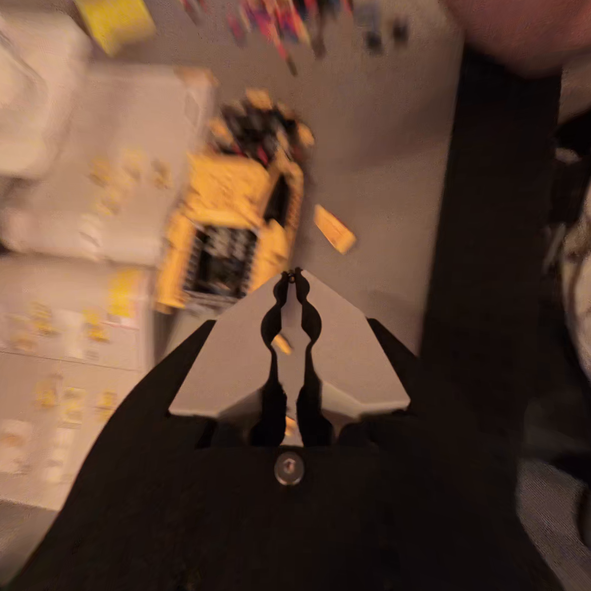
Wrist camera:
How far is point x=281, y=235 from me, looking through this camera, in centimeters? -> 23.7 cm
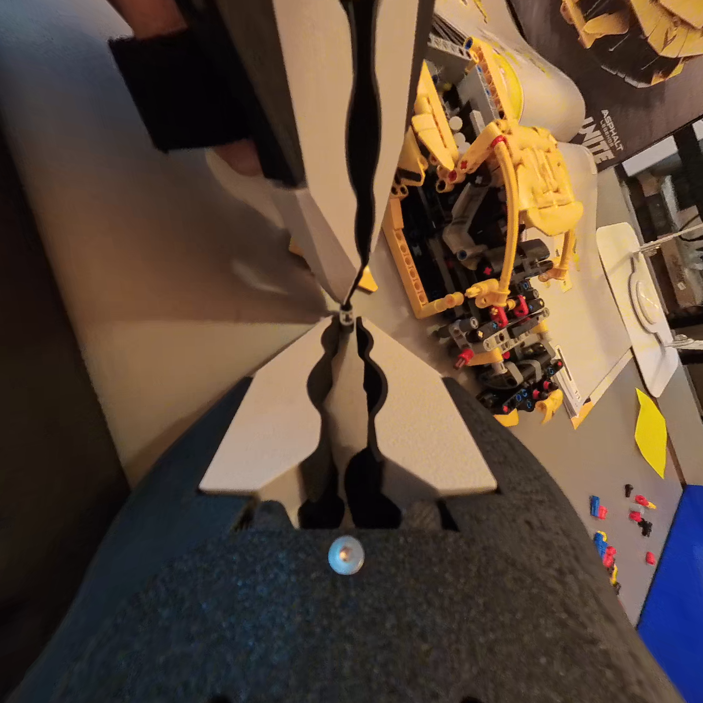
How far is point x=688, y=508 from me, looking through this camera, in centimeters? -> 34.1 cm
